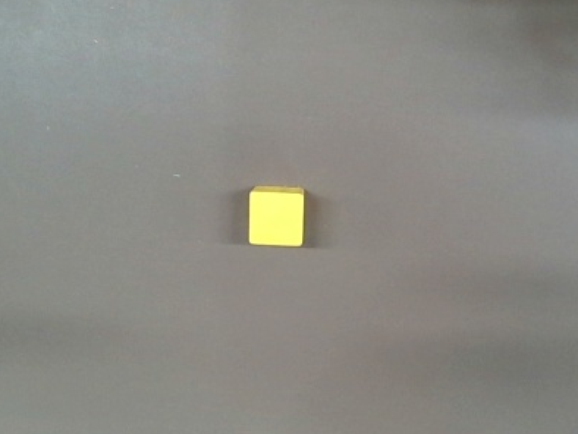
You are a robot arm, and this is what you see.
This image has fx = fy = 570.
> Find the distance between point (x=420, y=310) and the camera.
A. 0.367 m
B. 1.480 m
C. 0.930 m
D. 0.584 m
D. 0.584 m
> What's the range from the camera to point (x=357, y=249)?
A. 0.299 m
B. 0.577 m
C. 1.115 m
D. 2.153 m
B. 0.577 m
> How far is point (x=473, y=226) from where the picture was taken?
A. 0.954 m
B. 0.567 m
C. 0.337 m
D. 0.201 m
B. 0.567 m
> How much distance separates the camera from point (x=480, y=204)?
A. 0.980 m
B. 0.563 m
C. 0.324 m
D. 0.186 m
B. 0.563 m
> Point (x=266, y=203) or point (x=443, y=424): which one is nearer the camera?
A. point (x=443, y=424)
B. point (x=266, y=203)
B. point (x=266, y=203)
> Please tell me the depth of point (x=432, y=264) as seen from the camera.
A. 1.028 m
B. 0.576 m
B. 0.576 m
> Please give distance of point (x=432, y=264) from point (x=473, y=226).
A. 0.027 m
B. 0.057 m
B. 0.057 m
